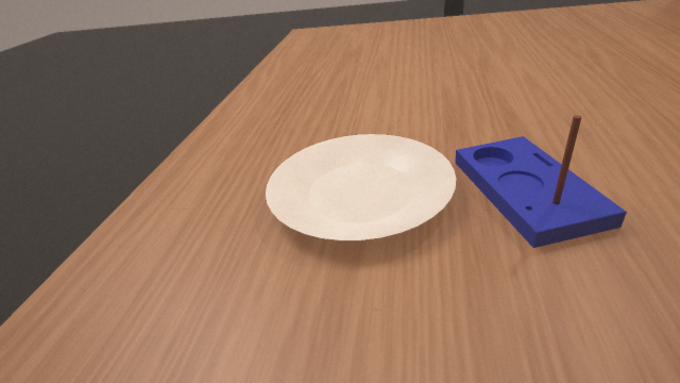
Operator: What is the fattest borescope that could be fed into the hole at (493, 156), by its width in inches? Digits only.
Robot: 1.3
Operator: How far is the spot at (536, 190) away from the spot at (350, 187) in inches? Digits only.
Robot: 6.0
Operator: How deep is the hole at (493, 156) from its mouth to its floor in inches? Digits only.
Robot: 0.4
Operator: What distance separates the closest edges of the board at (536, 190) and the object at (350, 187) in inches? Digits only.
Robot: 0.7
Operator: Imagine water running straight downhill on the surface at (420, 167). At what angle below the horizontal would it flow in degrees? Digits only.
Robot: 22
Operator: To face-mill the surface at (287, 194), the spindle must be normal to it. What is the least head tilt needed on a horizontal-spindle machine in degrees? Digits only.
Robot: 70
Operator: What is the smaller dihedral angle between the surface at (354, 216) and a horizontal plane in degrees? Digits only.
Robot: 0
